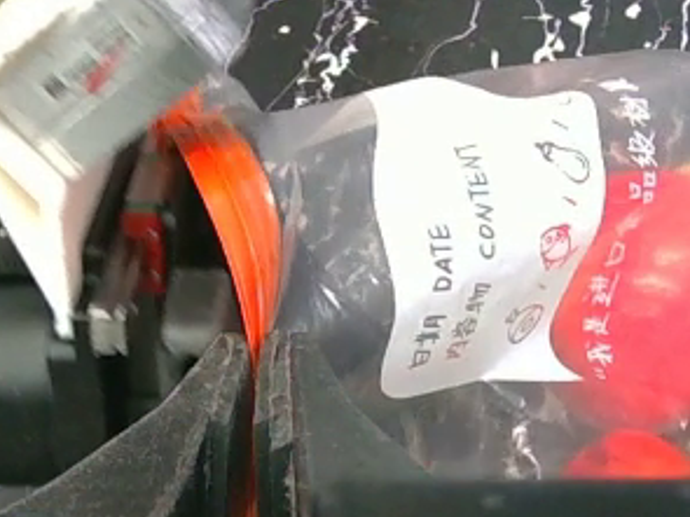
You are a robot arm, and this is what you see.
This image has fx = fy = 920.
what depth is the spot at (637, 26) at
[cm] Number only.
38

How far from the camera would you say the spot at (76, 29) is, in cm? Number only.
15

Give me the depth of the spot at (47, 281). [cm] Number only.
17

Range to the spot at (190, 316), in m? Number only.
0.18

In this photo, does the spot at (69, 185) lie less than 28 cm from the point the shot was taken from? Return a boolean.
true

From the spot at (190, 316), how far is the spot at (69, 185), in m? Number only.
0.04

